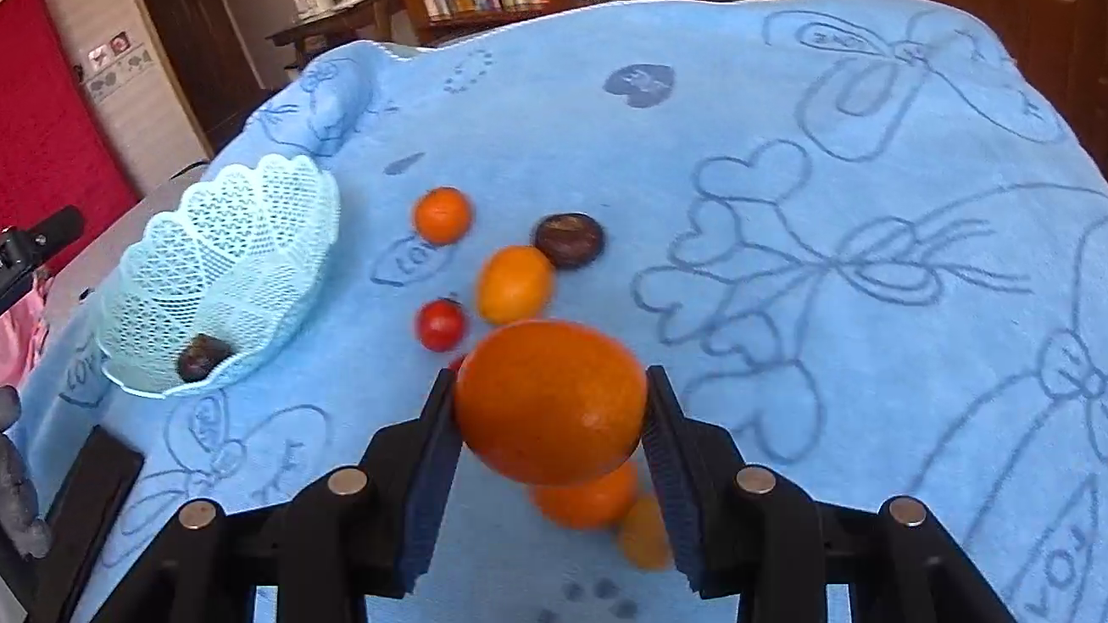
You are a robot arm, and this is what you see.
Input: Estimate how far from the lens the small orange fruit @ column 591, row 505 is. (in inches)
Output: I'd say 6.4 in.
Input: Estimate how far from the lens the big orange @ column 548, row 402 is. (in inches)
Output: I'd say 3.8 in.
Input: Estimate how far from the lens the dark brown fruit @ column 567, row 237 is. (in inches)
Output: I'd say 11.1 in.
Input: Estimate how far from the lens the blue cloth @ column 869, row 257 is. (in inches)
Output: I'd say 9.2 in.
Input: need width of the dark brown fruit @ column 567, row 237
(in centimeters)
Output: Roughly 3.9 cm.
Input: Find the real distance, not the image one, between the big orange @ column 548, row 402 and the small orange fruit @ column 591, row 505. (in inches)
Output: 3.6 in or so.
